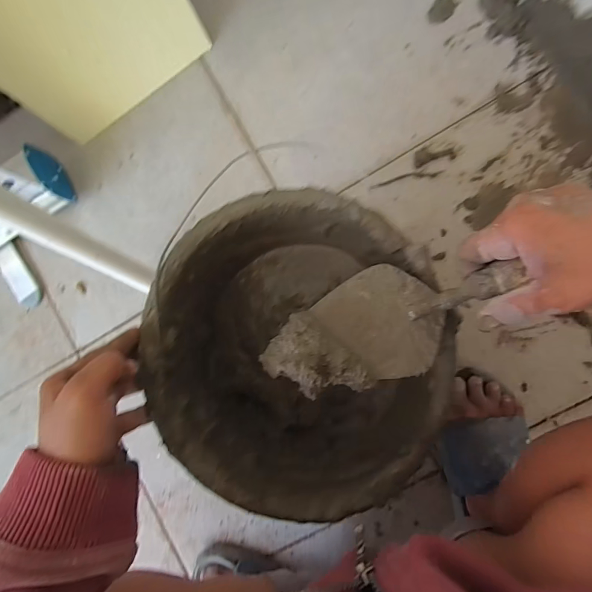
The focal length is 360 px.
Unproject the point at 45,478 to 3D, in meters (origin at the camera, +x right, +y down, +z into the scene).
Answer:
(-0.146, 0.107, 0.210)

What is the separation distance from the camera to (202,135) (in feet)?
1.791

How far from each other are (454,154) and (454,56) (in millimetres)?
136

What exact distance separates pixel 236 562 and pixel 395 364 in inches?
16.43

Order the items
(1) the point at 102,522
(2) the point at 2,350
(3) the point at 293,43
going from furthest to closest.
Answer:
(2) the point at 2,350 → (3) the point at 293,43 → (1) the point at 102,522

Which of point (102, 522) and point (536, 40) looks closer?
point (102, 522)

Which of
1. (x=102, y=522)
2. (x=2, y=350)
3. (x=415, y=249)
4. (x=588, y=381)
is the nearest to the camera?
(x=102, y=522)

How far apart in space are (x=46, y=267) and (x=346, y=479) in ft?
1.789

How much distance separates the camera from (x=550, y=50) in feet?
1.611

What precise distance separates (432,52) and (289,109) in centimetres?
21.2

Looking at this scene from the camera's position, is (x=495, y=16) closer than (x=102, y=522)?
No

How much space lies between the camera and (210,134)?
1.783 feet

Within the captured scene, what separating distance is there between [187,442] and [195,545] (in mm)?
340

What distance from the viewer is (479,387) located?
467 mm

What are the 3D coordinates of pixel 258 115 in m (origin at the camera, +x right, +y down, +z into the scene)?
(-0.056, -0.270, 0.539)

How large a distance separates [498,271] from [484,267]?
0.035 ft

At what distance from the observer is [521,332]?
48.8cm

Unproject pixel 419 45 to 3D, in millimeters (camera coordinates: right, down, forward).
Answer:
(172, -350, 506)

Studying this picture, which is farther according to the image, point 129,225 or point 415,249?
point 129,225

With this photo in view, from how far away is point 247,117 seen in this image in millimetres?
540

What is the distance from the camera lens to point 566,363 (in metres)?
0.481

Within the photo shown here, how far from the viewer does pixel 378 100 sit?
512 mm

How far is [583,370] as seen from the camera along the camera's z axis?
1.566ft
